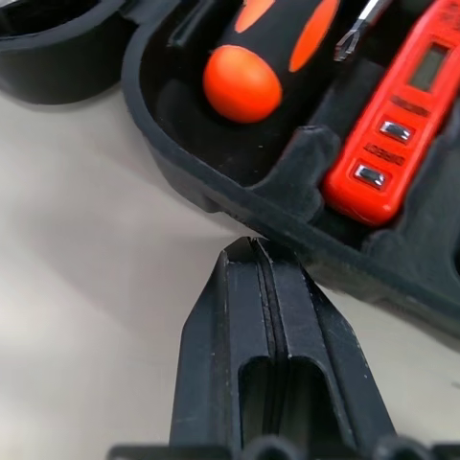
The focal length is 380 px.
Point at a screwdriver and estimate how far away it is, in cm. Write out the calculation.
Location: (274, 37)
Endpoints: (230, 25), (301, 70)
Apparent span = sqrt((301 - 230)^2 + (70 - 25)^2) = 84 px
Real span: about 2.2 cm
Depth = focal length * real span / apparent span = 380 * 2.2 / 84 = 10.0 cm
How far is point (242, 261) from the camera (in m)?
0.083
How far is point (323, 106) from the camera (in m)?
0.103
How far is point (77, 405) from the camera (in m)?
0.089
